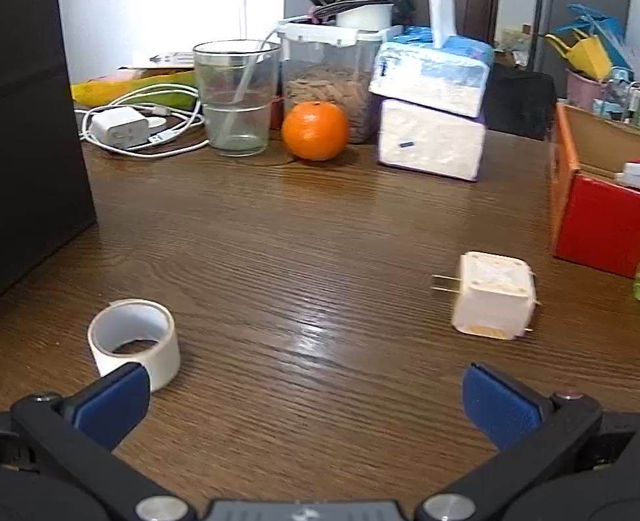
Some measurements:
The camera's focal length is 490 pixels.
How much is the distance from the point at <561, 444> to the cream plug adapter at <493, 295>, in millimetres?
190 mm.
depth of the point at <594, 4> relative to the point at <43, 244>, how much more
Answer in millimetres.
2007 mm.
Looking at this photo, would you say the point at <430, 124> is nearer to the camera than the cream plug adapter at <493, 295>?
No.
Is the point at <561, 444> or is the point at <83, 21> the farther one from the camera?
The point at <83, 21>.
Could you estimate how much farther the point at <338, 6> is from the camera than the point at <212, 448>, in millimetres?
254 mm.
